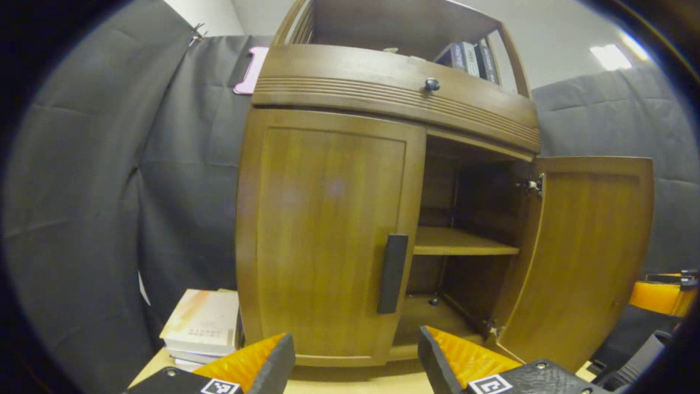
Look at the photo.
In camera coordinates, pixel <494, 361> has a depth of 7.5 centimetres.
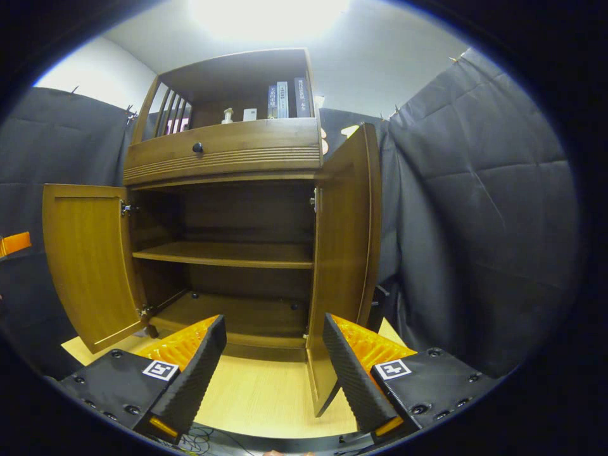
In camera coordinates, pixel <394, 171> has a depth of 113.9 centimetres.
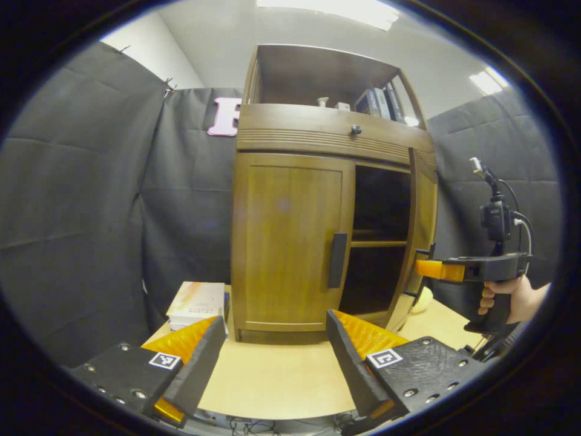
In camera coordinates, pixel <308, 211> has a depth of 45.0 centimetres.
